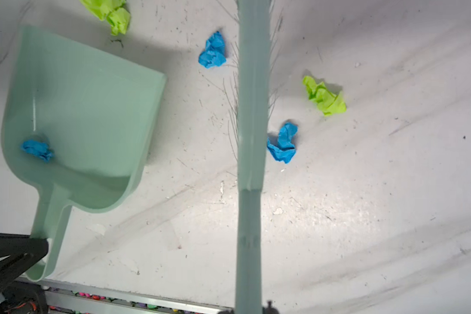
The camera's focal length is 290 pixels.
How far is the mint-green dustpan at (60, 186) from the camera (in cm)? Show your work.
Actual size ≈ 20.5 cm
Edges: (36, 280), (96, 49)
Size in the image = sqrt((96 - 36)^2 + (280 - 49)^2) = 239 px
Depth = focal length * actual size / size in the image = 290 * 20.5 / 239 = 24.9 cm
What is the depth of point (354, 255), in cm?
26.1
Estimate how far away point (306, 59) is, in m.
0.235
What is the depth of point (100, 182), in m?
0.284
